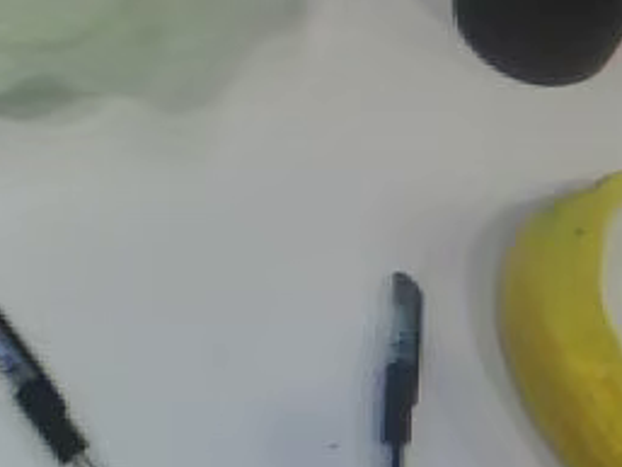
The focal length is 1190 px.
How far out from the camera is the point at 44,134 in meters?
0.466

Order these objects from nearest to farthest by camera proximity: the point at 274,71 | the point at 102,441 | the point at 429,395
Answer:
the point at 102,441
the point at 429,395
the point at 274,71

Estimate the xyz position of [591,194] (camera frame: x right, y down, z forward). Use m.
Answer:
(0.112, -0.015, 0.472)

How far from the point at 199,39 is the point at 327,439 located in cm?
17.8

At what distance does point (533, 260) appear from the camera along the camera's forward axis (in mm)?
445

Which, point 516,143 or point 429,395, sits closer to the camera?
point 429,395

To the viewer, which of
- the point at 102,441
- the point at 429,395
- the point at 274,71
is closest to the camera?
the point at 102,441

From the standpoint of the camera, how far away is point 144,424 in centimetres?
41.8

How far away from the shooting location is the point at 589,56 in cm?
51.7

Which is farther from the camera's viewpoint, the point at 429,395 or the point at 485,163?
the point at 485,163

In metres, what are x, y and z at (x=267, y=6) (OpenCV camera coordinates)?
(-0.018, -0.093, 0.489)

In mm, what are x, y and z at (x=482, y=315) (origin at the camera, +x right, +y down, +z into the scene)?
(68, 32, 466)

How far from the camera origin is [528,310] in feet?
1.431

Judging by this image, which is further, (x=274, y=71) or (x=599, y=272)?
(x=274, y=71)

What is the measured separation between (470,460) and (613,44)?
0.663 ft

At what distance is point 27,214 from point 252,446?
0.121 meters

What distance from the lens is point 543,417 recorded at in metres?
0.436

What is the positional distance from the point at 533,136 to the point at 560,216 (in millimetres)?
67

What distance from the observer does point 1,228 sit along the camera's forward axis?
44.4 cm

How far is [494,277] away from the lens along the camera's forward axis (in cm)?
47.6

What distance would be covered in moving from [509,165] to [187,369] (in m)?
0.168

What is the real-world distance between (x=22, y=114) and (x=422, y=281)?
0.168 metres

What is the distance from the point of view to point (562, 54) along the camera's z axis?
512mm
